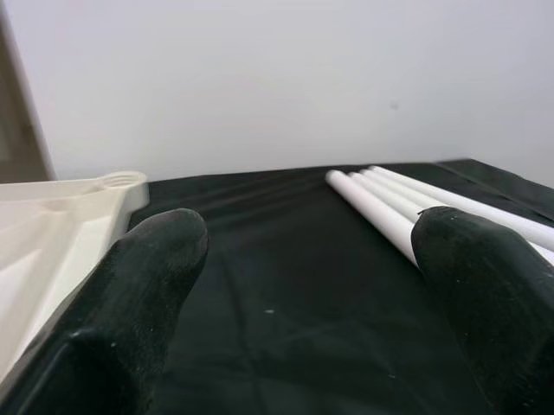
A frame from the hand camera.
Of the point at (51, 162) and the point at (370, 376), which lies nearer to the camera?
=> the point at (370, 376)
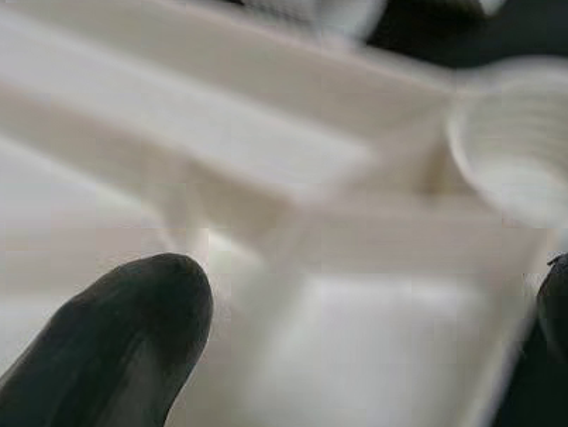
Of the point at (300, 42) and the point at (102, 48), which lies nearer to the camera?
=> the point at (300, 42)
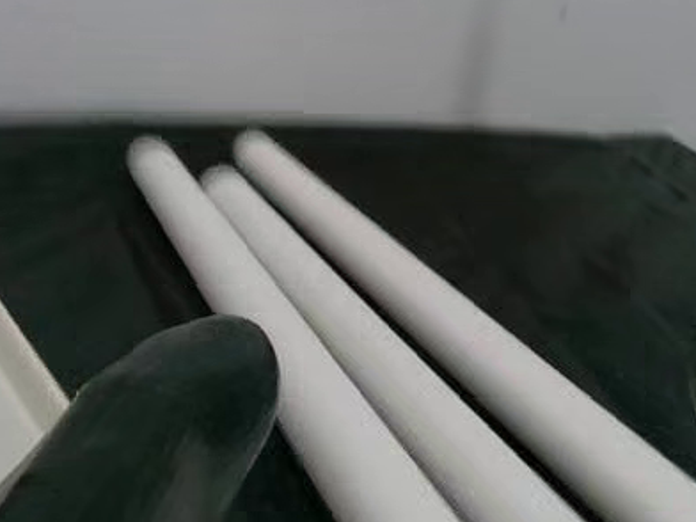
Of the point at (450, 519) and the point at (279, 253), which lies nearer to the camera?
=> the point at (450, 519)
